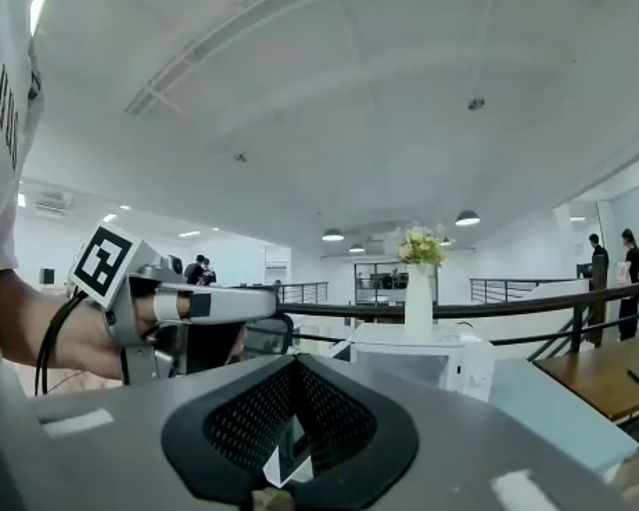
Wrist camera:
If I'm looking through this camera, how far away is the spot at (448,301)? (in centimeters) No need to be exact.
605

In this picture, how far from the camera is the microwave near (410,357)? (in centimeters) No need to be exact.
56

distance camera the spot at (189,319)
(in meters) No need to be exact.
0.15

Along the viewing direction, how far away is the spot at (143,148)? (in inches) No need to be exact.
83

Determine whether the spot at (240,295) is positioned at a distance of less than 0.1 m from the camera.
no

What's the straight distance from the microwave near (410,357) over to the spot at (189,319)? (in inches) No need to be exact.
24

